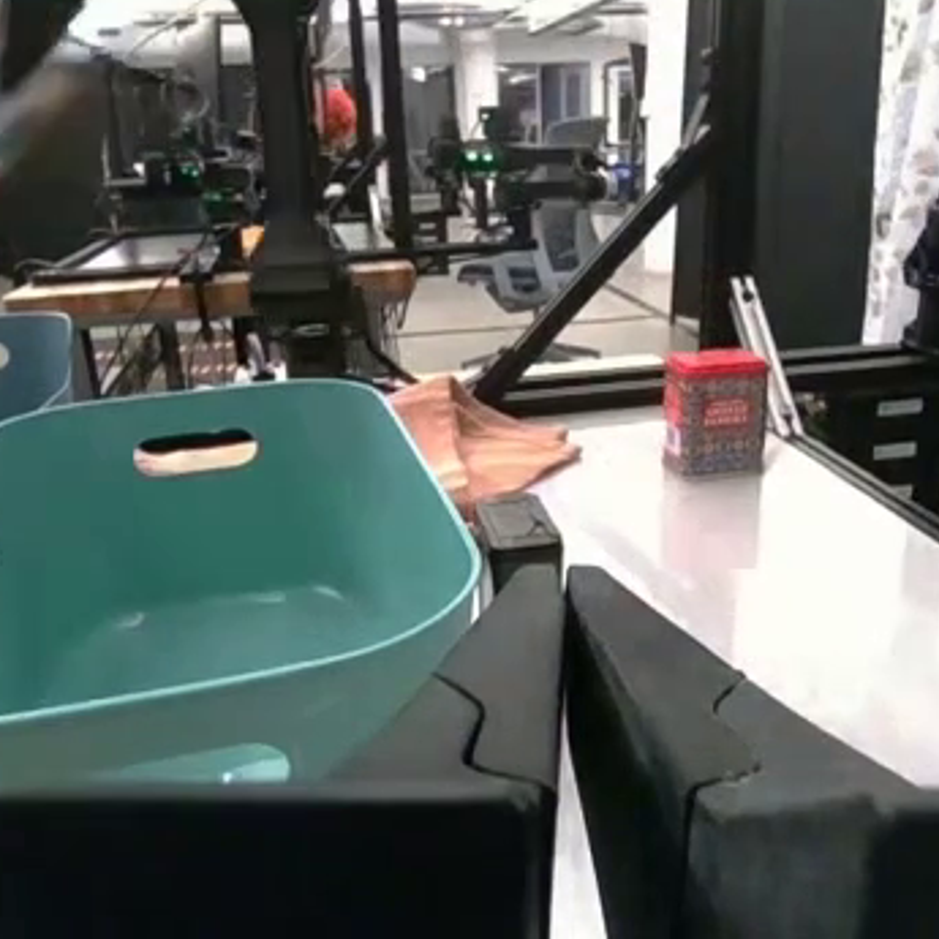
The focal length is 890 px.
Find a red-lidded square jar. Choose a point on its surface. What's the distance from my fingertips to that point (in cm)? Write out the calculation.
Where the fingertips would meet: pixel (569, 611), depth ≈ 11.0 cm
Red-lidded square jar: pixel (714, 379), depth ≈ 61.2 cm
Ahead = object depth - fingertip depth = 61.2 - 11.0 = 50.2 cm
Right of the fingertips ≈ 14.7 cm
Down from the fingertips ≈ -7.3 cm
Distance = √(ahead² + right² + down²) = √(50.2² + 14.7² + (-7.3)²) = 52.8 cm
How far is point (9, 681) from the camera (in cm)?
36.7
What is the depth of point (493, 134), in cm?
194.4
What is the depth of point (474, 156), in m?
1.971
